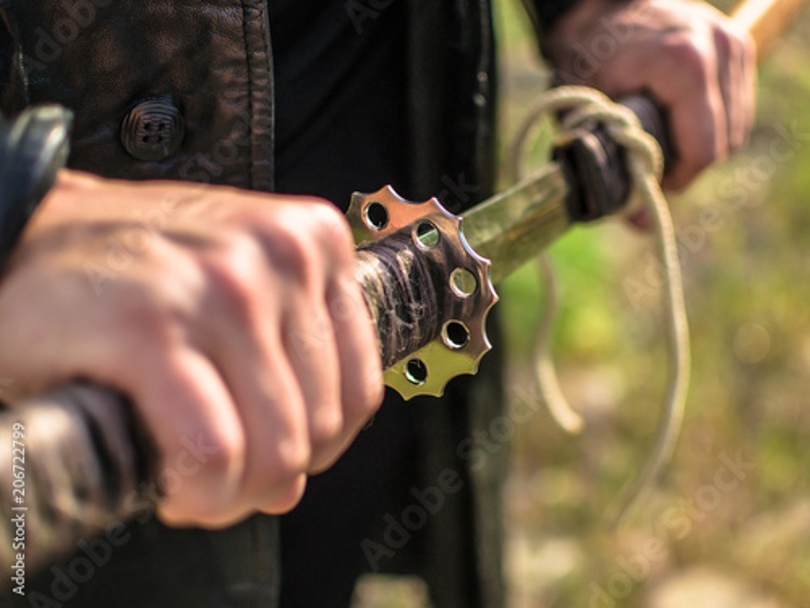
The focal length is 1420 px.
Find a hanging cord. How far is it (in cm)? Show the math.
Location: (668, 258)
Endpoints: (593, 89), (632, 505)
Size in the image = sqrt((632 - 593)^2 + (505 - 89)^2) = 418 px
Physical size ≈ 18.1 cm
Distance from the camera = focal length * physical size / size in the image = 1420 * 18.1 / 418 = 61.5 cm
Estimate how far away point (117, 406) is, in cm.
33.3
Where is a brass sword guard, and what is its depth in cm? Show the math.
Location: (454, 281)
Endpoints: (391, 187), (459, 375)
Size in the image = sqrt((459 - 391)^2 + (375 - 187)^2) = 200 px
Physical size ≈ 6.3 cm
Distance from the camera = focal length * physical size / size in the image = 1420 * 6.3 / 200 = 44.7 cm
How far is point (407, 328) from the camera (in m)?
0.432
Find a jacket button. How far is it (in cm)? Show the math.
Location: (153, 130)
Endpoints: (127, 151), (177, 109)
Size in the image = sqrt((177 - 127)^2 + (151 - 109)^2) = 65 px
Physical size ≈ 2.3 cm
Distance from the camera = focal length * physical size / size in the image = 1420 * 2.3 / 65 = 50.2 cm
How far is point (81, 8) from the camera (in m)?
0.474
